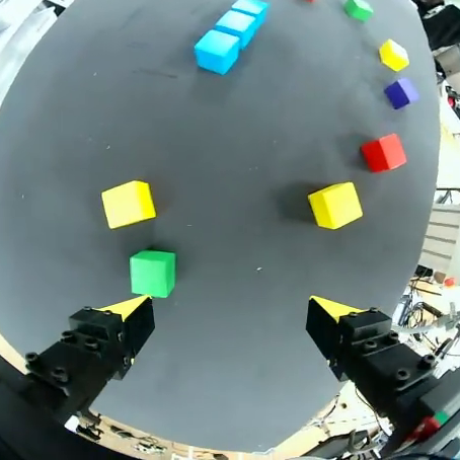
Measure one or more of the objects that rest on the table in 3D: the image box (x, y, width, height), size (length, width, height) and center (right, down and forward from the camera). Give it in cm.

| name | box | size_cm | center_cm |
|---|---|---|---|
| yellow cube | [101, 180, 55, 49] | [3.7, 3.1, 2.8] | [-8.0, -2.0, 15.9] |
| red cube | [361, 134, 45, 38] | [3.7, 3.0, 3.0] | [15.3, -7.4, 16.2] |
| green cube | [130, 250, 45, 48] | [3.3, 3.2, 2.8] | [-6.2, 3.5, 16.6] |
| yellow cube | [308, 182, 55, 48] | [3.4, 3.2, 3.0] | [8.8, -2.1, 16.5] |

